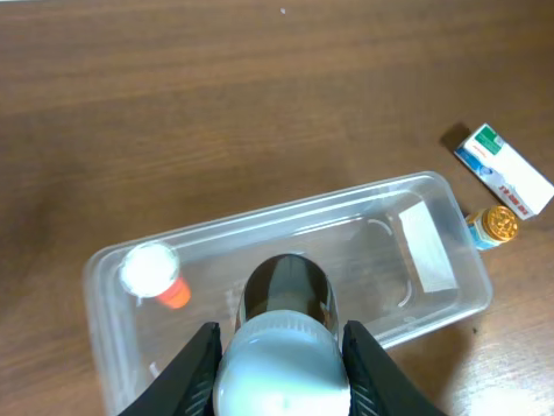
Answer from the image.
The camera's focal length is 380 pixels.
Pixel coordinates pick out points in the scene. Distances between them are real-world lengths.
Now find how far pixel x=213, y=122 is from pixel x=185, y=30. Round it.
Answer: 13 centimetres.
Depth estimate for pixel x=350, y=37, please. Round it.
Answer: 52 centimetres.
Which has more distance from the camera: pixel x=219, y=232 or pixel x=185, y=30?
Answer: Pixel x=185, y=30.
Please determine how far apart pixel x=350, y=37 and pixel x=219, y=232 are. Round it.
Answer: 36 centimetres.
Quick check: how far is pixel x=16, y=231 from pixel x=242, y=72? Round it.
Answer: 30 centimetres.
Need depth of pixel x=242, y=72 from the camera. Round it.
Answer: 47 centimetres.
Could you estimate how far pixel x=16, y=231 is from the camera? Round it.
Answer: 37 centimetres.
